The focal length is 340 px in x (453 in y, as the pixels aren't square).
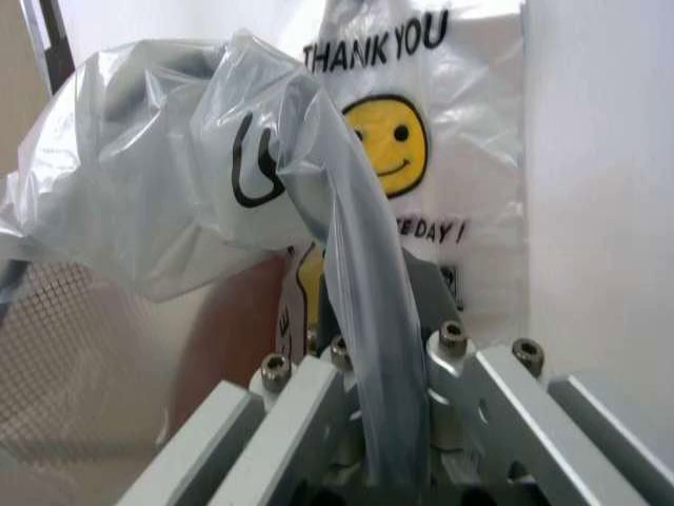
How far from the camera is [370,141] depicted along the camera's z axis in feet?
1.277

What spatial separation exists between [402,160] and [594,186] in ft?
0.578

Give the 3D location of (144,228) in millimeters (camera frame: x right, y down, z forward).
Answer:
(-72, -8, 130)

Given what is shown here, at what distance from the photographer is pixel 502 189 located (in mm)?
333

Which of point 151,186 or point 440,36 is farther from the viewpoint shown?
point 440,36

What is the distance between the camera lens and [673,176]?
27.1cm

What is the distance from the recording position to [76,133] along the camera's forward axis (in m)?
0.123

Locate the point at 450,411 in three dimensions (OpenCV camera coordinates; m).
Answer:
(0.031, 0.031, 0.090)

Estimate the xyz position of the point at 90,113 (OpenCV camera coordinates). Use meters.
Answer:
(-0.088, -0.039, 0.122)

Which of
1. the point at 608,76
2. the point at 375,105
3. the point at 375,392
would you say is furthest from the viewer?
the point at 375,105

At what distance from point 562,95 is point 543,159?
0.043 m

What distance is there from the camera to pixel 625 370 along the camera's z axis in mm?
321

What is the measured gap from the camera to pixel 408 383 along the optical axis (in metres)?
0.091

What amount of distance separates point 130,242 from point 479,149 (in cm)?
30.6

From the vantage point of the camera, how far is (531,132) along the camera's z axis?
0.317 meters

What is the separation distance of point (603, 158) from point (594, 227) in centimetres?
4.6

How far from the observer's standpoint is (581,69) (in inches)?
11.26

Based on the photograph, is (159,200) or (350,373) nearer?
(350,373)

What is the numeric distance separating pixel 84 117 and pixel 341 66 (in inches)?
12.20

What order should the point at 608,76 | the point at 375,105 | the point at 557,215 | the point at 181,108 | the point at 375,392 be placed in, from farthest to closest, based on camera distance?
the point at 375,105 → the point at 557,215 → the point at 608,76 → the point at 181,108 → the point at 375,392

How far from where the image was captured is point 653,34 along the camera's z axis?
0.258 meters

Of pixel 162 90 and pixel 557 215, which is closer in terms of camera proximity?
pixel 162 90

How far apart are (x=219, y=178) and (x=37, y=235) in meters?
0.086
